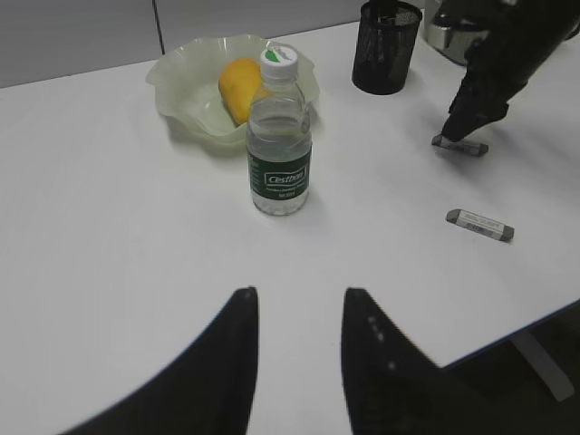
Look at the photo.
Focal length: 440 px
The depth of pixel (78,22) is 23.6 in.
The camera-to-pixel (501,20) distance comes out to 15.6 in.
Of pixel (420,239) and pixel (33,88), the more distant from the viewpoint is pixel (33,88).
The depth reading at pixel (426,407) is 2.7 in.
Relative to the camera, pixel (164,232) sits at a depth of 17.6 in.
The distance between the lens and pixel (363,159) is 20.9 in.
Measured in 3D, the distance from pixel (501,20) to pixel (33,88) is 22.8 in.
